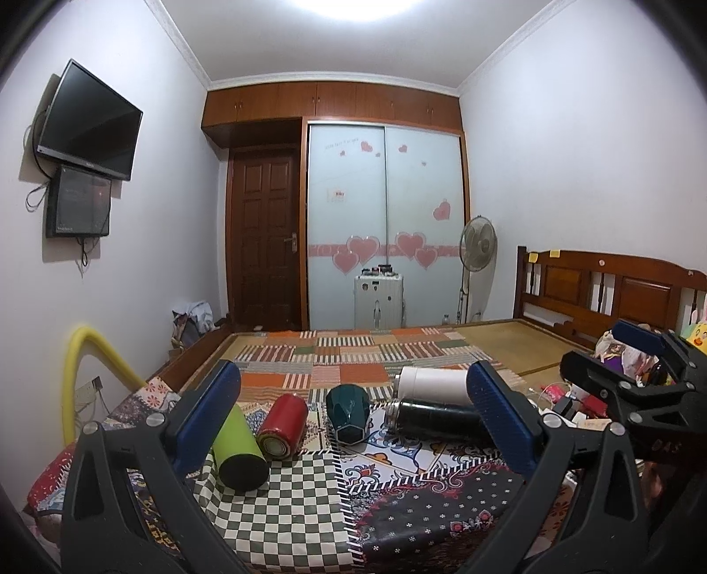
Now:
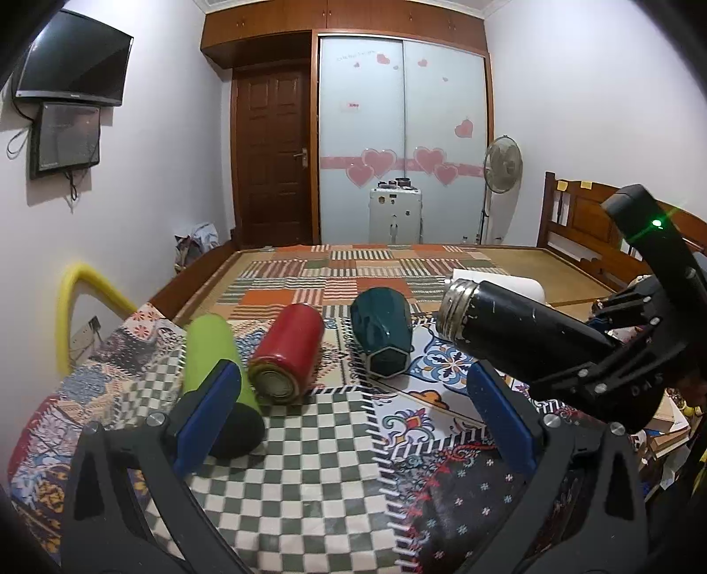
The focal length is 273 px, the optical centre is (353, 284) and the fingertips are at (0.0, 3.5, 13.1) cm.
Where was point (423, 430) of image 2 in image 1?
[372, 477]
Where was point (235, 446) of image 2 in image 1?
[249, 483]
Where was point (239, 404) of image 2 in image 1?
[255, 456]
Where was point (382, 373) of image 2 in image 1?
[347, 442]
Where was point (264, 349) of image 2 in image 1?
[266, 424]
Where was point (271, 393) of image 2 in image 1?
[272, 453]
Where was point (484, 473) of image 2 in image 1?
[411, 503]
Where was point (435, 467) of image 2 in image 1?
[377, 498]
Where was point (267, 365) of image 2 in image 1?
[269, 435]
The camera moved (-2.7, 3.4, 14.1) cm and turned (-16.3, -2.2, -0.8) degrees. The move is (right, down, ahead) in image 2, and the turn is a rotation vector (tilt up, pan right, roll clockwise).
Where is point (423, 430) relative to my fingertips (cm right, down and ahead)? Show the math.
Same point in image 1: (372, 477)
Lens distortion: too large to triangulate
Estimated depth ≈ 20.7 cm
Right of the camera ≈ 6.0 cm
Down from the camera ≈ 12.7 cm
From the fingertips = (right, down, depth) − fingertips = (6.0, 12.7, 20.7) − (0.0, 3.5, 13.1) = (6.0, 9.2, 7.6) cm
Between the fingers? no
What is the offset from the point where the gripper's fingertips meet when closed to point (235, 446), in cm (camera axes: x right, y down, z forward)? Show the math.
Same point in image 1: (249, 483)
Lens distortion: too large to triangulate
Estimated depth ≈ 17.3 cm
Right of the camera ≈ -9.4 cm
Down from the camera ≈ 12.9 cm
From the fingertips = (right, down, depth) − fingertips = (-9.4, 12.9, 17.3) − (0.0, 3.5, 13.1) = (-9.4, 9.4, 4.2) cm
Between the fingers? no
